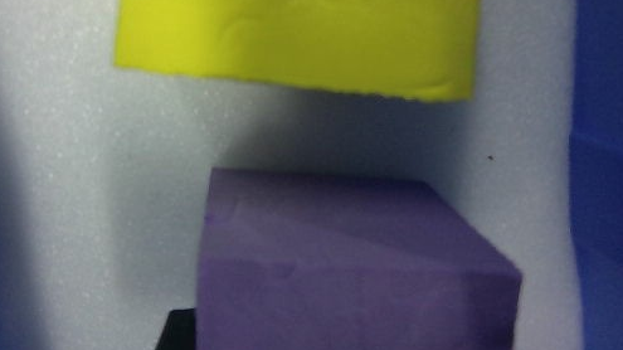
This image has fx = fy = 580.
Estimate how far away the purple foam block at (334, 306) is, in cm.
10.5
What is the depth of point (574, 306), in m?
0.173
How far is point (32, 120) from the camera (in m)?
0.155
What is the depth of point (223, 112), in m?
0.159
